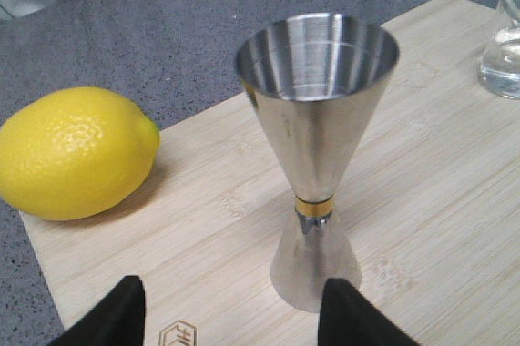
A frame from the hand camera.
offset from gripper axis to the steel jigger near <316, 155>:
Right 2.6 centimeters, up 3.1 centimeters.
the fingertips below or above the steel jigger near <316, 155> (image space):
Below.
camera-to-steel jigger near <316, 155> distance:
13.7 centimeters.
